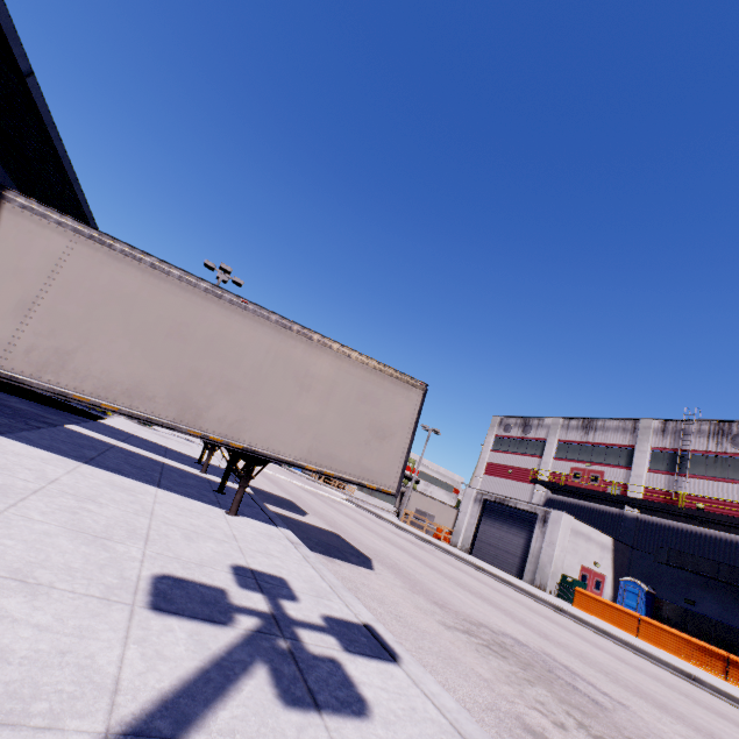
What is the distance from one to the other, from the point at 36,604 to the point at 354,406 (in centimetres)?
639

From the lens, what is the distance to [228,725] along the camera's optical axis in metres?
2.01

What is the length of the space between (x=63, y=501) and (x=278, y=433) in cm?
373

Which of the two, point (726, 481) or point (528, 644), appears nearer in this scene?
point (528, 644)

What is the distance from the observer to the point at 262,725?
6.93 ft

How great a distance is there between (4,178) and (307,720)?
23346mm

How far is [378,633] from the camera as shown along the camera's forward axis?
13.8 ft

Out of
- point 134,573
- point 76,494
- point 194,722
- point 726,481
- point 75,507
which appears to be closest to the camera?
point 194,722

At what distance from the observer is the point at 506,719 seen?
4.13 m

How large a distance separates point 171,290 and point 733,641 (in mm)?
32580

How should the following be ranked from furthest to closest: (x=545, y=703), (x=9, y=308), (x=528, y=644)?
(x=528, y=644) > (x=9, y=308) > (x=545, y=703)

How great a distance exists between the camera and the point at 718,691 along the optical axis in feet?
40.0

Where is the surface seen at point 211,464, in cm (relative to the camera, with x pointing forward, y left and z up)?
(1500, 637, -385)

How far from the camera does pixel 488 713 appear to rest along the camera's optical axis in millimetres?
4079

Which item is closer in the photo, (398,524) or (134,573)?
(134,573)

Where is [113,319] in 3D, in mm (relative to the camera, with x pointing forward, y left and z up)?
(6494, 4462, 866)

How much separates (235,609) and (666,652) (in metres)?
22.6

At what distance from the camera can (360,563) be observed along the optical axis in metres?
9.29

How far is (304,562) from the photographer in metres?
6.01

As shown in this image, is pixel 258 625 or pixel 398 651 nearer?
pixel 258 625

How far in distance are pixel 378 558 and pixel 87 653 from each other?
10304mm

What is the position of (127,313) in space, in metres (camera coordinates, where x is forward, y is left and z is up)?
(6.59, 4.29, 0.98)

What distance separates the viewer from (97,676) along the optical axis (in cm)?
197
